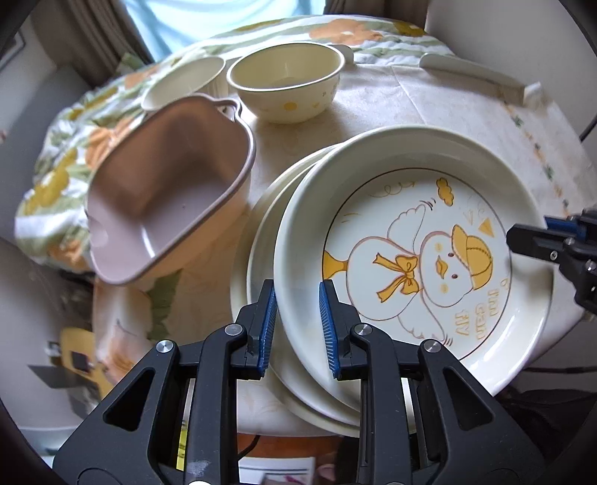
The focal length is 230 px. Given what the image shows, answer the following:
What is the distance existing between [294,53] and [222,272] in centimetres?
23.2

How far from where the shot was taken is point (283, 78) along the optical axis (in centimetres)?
21.3

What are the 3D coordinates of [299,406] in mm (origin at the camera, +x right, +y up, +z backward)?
(1, -88, -93)

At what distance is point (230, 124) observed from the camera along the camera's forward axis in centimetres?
14.0

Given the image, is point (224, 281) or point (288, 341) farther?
point (224, 281)

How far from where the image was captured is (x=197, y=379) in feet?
0.170

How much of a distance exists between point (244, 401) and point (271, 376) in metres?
0.045

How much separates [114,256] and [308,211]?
141 mm

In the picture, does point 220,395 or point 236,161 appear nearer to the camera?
point 220,395

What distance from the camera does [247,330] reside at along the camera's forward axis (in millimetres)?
78

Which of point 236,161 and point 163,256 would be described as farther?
point 236,161

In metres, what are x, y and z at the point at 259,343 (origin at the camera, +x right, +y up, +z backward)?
(-0.013, -0.038, -0.073)

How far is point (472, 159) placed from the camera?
0.116m

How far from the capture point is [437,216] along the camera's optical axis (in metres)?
0.130

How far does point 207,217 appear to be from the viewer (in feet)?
0.378

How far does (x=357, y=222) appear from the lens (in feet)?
0.458

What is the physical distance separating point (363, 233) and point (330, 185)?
3.6cm

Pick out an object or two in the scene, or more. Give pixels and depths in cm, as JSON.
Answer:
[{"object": "yellow duck drawing", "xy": [417, 254], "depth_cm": 12.6}, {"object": "ribbed cream bowl", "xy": [183, 84], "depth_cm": 22.3}, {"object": "cream duck bowl", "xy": [285, 82], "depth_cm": 21.5}, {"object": "pink rectangular dish", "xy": [168, 194], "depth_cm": 19.1}]
